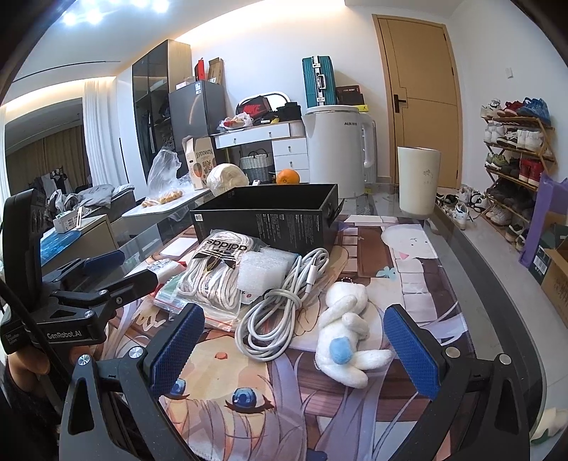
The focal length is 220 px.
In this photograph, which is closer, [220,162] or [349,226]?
[349,226]

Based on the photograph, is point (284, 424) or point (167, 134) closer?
point (284, 424)

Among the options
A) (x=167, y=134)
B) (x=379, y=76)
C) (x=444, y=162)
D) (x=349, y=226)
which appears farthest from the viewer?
(x=167, y=134)

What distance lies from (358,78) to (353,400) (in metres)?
2.61

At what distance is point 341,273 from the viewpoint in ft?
0.79

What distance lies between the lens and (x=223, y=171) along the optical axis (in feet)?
1.94

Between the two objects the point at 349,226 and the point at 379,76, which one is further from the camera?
the point at 379,76

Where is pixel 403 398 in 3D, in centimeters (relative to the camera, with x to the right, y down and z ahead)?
(7.3, 10.2, 10.5)

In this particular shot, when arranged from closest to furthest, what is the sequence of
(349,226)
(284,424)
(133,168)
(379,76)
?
1. (284,424)
2. (349,226)
3. (379,76)
4. (133,168)

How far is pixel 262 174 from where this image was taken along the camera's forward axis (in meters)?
2.20

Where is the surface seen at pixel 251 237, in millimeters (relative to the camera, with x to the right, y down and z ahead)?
(-47, -10, 236)

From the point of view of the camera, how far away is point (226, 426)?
99mm

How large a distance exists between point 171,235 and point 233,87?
2608 millimetres

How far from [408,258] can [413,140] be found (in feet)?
7.88

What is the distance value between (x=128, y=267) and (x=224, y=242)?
24.1 cm

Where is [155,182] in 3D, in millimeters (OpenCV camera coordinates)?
(-835, -383, 1077)

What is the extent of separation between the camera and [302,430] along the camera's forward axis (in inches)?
3.85

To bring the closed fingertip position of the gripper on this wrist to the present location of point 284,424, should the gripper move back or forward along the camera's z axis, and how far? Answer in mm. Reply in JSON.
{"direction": "back", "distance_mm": 27}

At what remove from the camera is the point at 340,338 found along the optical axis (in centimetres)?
13.6

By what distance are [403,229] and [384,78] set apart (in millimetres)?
2381

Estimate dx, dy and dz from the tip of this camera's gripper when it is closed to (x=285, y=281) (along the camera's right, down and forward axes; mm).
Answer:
(-9, -5, 62)

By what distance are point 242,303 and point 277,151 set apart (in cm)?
207.8

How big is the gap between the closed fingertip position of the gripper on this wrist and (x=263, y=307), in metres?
0.06

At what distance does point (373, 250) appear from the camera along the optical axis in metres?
0.28

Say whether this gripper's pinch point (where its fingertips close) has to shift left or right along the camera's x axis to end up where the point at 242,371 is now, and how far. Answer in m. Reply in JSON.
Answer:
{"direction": "left", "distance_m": 0.040}

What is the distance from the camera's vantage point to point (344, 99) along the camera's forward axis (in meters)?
1.69

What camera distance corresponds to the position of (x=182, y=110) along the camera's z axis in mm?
1888
